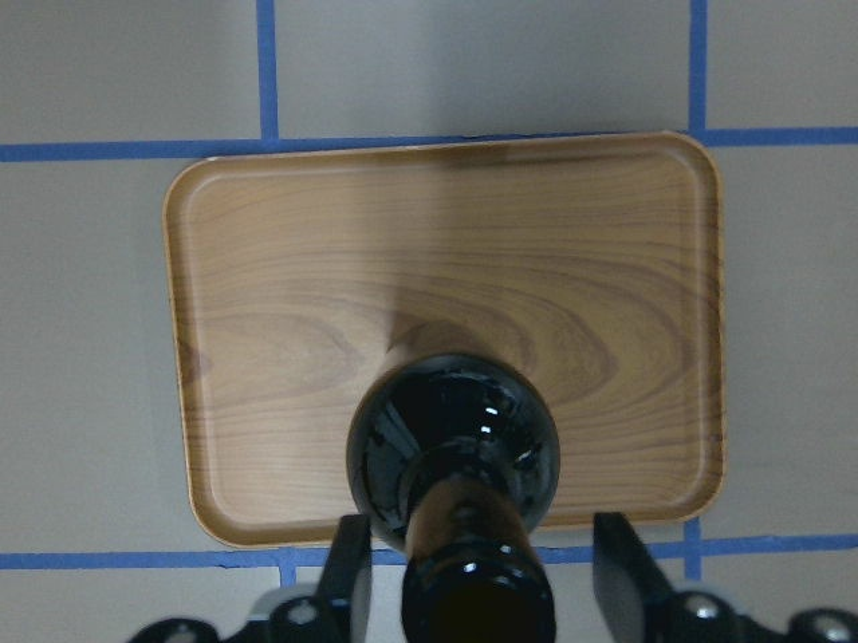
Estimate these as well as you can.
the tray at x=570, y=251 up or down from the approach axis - up
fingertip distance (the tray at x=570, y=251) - 0.226 m
